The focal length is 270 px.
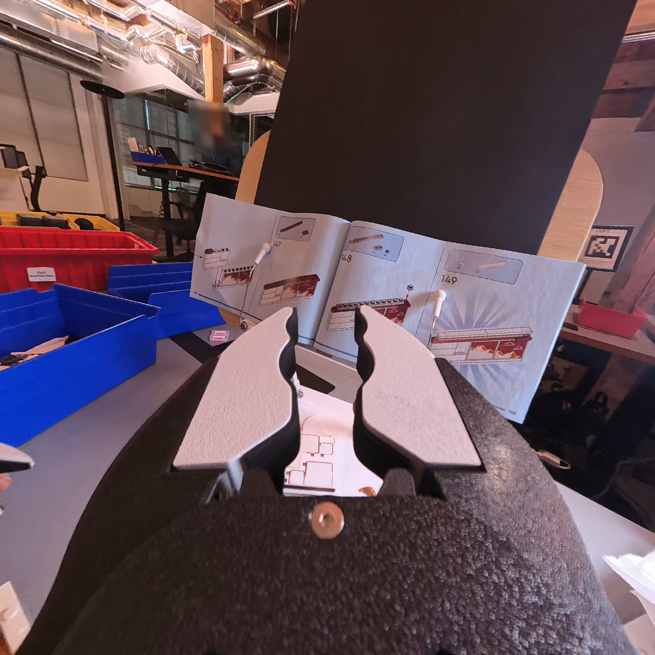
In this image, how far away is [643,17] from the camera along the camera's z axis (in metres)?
2.584

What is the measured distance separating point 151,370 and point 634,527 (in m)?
0.695

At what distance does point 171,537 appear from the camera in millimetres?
47

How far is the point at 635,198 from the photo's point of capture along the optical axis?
3222 millimetres

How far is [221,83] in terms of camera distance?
377.6 cm

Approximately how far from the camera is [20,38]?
171.29 inches

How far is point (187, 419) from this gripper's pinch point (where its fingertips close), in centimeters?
8.7

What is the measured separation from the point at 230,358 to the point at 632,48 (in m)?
5.470

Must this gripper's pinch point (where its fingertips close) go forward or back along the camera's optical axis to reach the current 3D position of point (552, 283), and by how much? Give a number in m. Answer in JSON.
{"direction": "forward", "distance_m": 0.061}

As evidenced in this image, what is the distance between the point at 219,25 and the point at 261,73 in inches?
27.44

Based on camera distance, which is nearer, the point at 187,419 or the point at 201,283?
the point at 187,419

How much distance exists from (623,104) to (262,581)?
5709mm

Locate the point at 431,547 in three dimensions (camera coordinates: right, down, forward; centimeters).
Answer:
(1.7, 3.7, 4.6)

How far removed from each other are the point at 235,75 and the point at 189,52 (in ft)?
2.585

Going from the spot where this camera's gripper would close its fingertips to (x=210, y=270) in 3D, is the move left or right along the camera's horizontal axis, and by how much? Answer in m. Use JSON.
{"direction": "left", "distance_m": 0.140}

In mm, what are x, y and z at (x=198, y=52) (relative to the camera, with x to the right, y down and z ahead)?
(-1831, -3887, 3887)

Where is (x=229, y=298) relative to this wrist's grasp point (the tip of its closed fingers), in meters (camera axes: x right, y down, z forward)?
(-0.117, -0.026, 0.182)

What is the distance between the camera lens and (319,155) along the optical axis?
282 millimetres

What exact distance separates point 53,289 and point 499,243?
2.185 ft

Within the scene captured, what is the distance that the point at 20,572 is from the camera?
21.5cm

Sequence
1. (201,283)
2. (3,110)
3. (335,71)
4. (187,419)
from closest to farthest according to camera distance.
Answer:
(187,419) → (335,71) → (201,283) → (3,110)

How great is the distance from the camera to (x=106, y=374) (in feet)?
1.281

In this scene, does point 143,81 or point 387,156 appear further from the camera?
point 143,81

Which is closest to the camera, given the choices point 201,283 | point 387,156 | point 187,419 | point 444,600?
point 444,600

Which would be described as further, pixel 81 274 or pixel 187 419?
pixel 81 274

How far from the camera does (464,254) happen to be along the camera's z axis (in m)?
0.230

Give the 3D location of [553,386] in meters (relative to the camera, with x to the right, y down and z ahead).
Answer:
(1.331, 0.346, 1.616)
